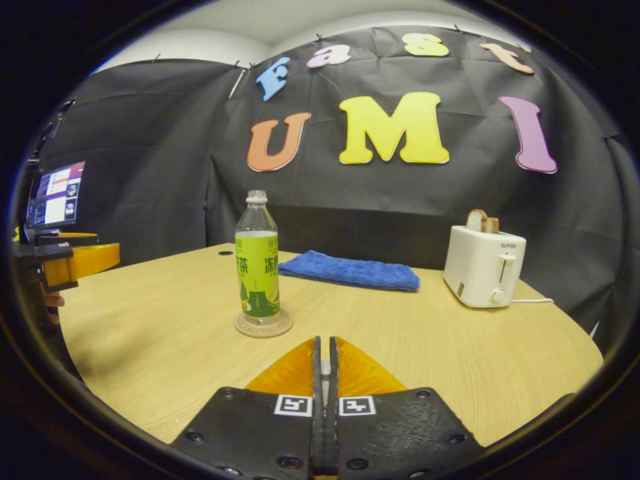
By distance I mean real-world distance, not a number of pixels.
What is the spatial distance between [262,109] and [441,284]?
3.600ft

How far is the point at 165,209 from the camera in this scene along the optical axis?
0.775 m

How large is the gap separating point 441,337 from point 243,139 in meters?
1.091

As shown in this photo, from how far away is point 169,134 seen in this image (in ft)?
2.289

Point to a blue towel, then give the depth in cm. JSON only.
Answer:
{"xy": [350, 271], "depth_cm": 51.9}

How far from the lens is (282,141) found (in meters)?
0.769

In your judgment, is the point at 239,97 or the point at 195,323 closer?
the point at 195,323

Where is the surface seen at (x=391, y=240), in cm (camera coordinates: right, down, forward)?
(21.4, 0.0, 61.4)

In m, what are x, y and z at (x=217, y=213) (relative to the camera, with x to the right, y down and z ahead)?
(-0.512, -0.150, 0.957)

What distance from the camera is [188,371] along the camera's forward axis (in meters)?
0.159

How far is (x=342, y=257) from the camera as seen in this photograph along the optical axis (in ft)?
2.296

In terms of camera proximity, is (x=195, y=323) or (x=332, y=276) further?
(x=332, y=276)

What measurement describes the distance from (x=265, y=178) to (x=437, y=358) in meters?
0.850

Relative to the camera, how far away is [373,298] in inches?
15.87

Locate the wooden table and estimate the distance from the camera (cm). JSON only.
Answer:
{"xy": [433, 347], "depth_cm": 22.4}

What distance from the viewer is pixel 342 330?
0.285m

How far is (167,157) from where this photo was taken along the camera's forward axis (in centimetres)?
73.4

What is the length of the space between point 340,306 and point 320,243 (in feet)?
1.254

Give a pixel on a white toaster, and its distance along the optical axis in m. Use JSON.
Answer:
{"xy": [484, 269], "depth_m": 0.300}
